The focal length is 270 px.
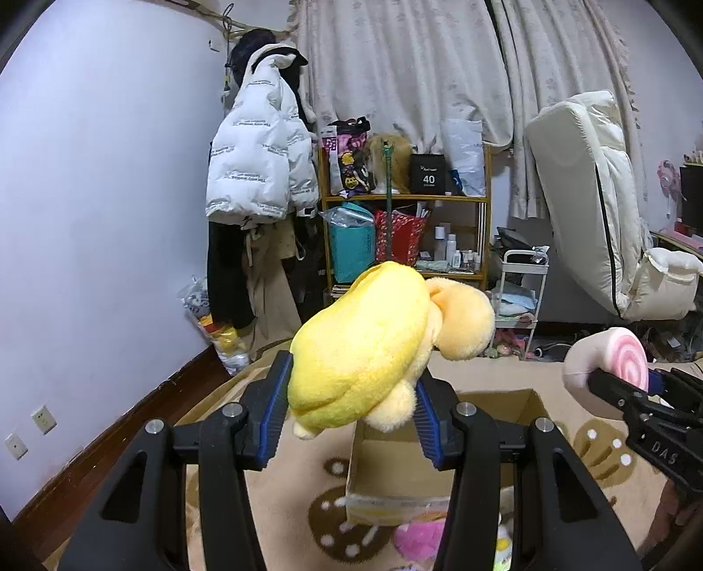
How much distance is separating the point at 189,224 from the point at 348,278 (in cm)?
76.6

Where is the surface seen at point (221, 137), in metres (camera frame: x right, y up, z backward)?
(-0.432, 0.496, -0.742)

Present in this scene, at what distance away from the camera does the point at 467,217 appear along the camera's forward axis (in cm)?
121.8

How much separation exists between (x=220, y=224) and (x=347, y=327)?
3.461 feet

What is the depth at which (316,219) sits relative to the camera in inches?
50.13

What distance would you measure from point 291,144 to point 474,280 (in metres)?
0.930

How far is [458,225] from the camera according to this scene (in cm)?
122.1

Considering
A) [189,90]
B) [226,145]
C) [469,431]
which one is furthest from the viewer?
[189,90]

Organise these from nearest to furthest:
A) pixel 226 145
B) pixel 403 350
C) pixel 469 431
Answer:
1. pixel 469 431
2. pixel 403 350
3. pixel 226 145

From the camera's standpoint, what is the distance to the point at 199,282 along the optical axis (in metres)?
1.099

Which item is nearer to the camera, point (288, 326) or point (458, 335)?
point (458, 335)

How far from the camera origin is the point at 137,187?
796 millimetres

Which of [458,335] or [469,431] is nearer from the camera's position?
[469,431]

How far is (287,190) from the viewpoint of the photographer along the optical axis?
87.4 cm

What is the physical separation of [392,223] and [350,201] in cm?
19.3

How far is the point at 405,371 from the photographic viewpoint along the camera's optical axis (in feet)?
0.293

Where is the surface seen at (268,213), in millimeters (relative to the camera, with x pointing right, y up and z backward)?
(-266, 229, -828)

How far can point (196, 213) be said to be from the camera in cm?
109.3

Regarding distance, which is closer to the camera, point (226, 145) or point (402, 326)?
point (402, 326)

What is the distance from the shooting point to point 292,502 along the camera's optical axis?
26.7 centimetres

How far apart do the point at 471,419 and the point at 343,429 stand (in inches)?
14.87

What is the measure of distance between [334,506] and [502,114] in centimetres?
140.7

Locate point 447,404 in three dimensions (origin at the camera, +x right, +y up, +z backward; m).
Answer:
(0.031, -0.038, -0.078)
